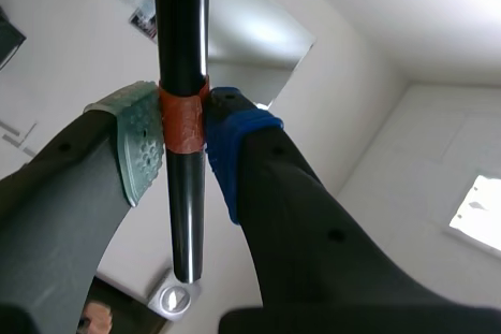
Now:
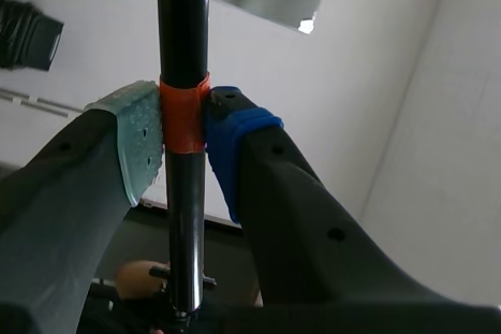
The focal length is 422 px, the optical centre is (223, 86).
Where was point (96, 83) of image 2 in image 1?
[37, 105]
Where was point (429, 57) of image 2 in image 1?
[360, 176]
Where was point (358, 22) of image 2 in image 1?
[307, 124]
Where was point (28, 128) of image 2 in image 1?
out of view
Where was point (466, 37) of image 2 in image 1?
[397, 168]
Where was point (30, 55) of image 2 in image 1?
out of view
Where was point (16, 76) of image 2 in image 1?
out of view
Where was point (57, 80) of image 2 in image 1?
out of view
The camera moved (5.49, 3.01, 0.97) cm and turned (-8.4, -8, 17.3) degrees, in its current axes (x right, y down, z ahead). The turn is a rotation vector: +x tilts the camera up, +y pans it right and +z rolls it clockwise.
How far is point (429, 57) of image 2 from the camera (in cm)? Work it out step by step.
Match in image 1: (360, 176)
Lens distortion: small
With the camera's turn undone = (360, 176) rotated by (8.4, 8, -17.3) degrees = (438, 61)
Disparity in x = 438 - 429 = 9 px, too small to triangulate
Depth ~ 239.6 cm
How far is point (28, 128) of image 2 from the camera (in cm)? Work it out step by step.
Match in image 1: out of view, so can't triangulate
Depth ~ 215.1 cm
